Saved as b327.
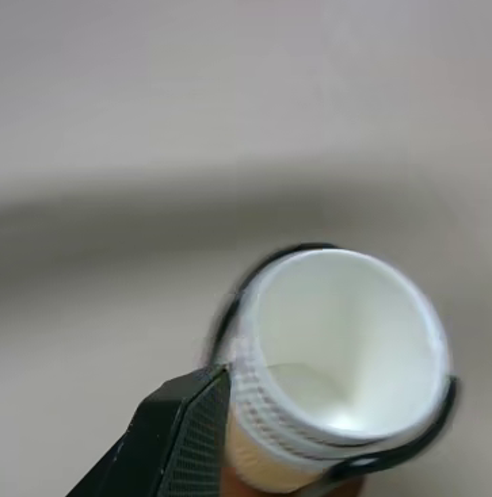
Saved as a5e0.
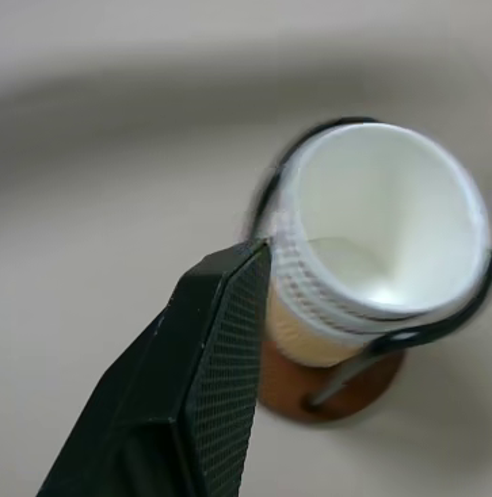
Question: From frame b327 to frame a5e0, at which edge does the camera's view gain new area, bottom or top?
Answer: Bottom.

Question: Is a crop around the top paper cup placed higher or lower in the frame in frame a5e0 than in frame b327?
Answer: Higher.

